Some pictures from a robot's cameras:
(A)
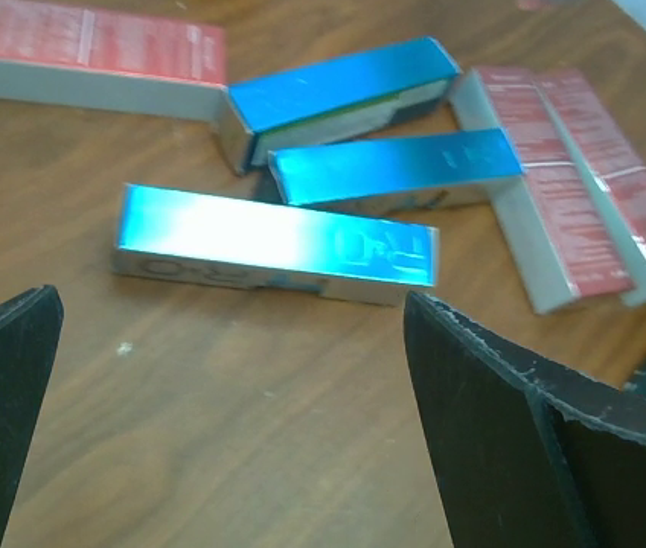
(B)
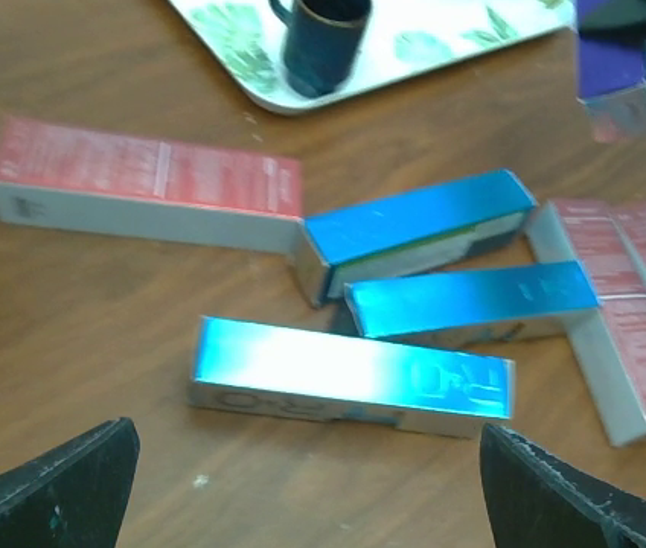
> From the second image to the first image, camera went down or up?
Down
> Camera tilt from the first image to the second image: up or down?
Up
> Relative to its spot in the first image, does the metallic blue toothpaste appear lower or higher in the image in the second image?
Lower
